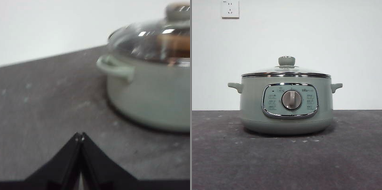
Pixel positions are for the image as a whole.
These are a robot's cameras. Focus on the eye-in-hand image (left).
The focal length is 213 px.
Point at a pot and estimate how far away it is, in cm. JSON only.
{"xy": [161, 97], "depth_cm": 32.0}
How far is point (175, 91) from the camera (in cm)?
30.8
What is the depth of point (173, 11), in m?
0.35
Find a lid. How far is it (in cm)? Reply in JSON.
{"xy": [171, 32], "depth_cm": 36.6}
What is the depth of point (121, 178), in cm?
8.0
